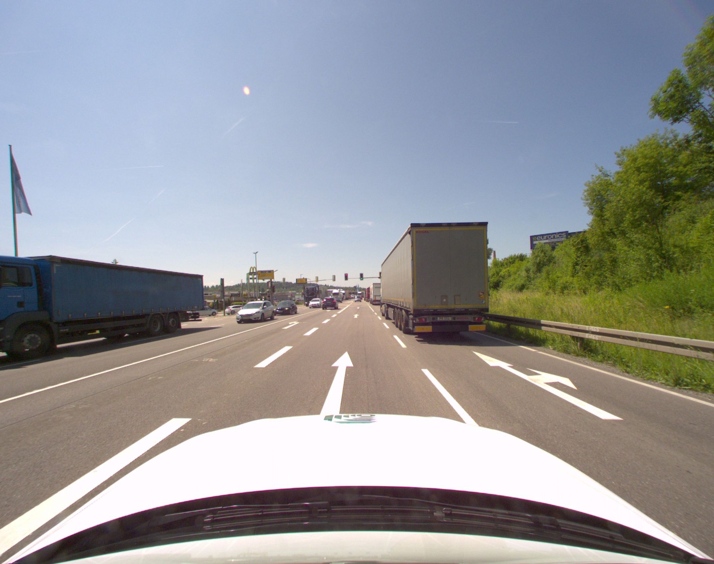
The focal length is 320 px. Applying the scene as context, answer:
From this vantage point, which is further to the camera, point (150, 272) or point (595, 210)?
point (595, 210)

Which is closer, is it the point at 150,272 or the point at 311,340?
the point at 311,340

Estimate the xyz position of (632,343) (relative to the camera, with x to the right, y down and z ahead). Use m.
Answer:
(5.56, 1.23, 6.55)

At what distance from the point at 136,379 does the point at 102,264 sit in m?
8.34

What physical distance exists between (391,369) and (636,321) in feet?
30.3

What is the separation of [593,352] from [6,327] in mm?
15799

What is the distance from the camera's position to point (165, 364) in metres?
7.15

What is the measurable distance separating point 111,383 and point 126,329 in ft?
37.0

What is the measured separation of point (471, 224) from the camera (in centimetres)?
1030

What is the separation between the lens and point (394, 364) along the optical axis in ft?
23.6

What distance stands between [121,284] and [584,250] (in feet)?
109

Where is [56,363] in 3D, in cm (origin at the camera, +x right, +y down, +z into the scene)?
(-804, 214, 803)

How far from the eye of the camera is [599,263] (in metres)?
25.2

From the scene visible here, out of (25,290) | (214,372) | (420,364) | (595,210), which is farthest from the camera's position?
(595,210)

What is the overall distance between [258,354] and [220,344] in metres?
2.73

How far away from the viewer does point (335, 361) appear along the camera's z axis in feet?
24.3

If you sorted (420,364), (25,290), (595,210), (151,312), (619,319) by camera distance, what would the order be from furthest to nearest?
1. (595,210)
2. (151,312)
3. (619,319)
4. (25,290)
5. (420,364)

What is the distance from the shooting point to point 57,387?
5350 millimetres

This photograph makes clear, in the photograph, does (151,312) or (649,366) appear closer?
(649,366)

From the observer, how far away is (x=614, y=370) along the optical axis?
6443 millimetres

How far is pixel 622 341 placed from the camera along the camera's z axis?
6.91m

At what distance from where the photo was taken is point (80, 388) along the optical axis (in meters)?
5.25

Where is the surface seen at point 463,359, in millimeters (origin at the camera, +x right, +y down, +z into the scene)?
(2539, 1836, 7582)
